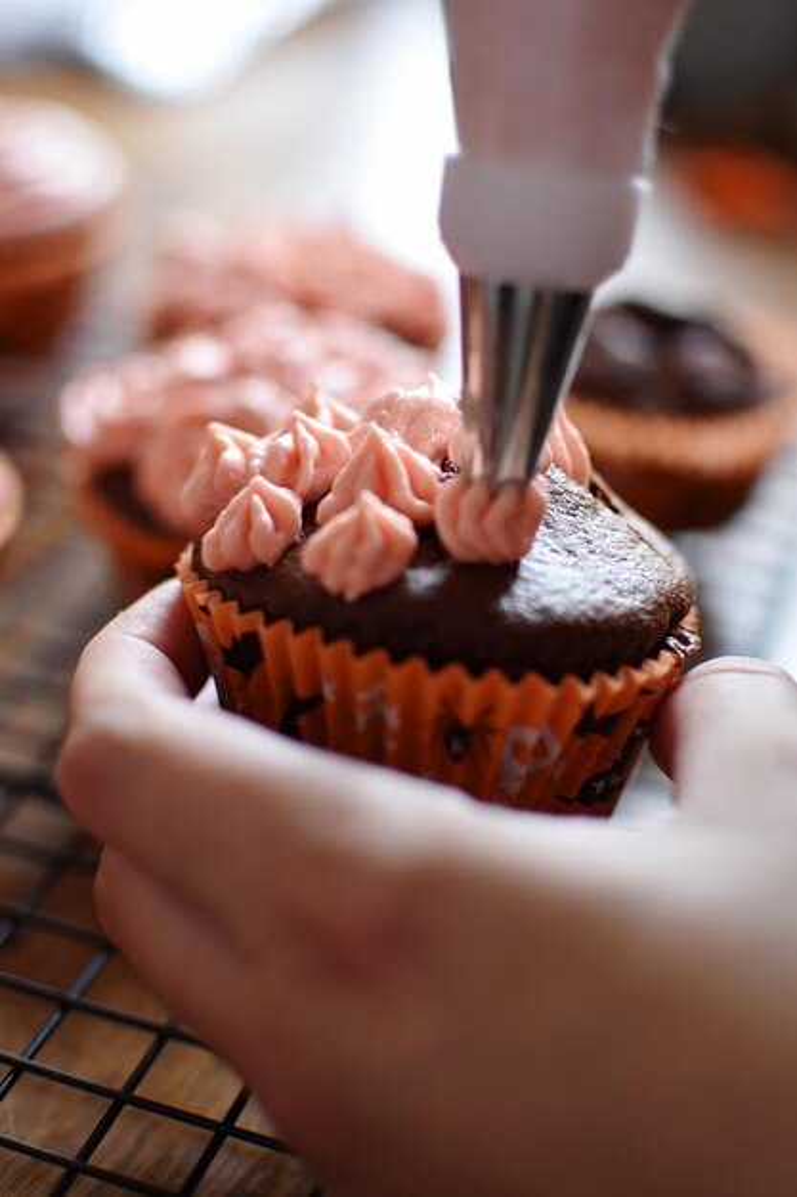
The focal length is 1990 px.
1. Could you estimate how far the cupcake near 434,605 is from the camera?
~24.8 centimetres
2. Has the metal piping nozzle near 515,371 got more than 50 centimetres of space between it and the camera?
no
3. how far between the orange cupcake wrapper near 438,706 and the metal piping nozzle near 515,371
~4.6 centimetres
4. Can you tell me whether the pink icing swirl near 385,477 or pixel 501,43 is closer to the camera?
pixel 501,43
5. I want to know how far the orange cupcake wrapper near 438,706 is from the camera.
~25.3 centimetres
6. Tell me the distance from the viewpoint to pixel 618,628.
~25.4 centimetres
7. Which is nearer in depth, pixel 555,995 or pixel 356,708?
pixel 555,995
